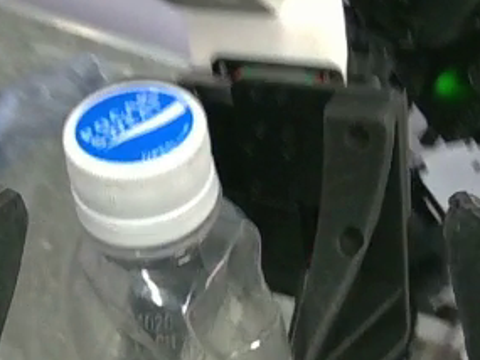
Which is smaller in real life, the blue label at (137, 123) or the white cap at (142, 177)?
The blue label
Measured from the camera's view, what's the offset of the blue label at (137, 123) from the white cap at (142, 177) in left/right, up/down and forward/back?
0.2 cm to the left / 1.1 cm up / 0.8 cm forward
